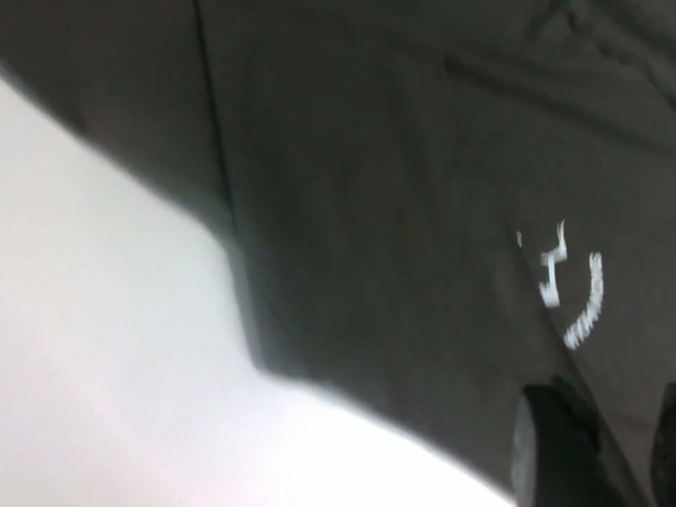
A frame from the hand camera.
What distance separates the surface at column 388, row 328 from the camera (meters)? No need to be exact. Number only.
0.37
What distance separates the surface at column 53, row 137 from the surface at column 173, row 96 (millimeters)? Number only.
68
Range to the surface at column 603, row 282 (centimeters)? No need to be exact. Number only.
42
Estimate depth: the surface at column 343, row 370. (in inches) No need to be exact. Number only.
14
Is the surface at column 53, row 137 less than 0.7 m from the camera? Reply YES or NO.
YES
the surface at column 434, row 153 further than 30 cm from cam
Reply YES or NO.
YES
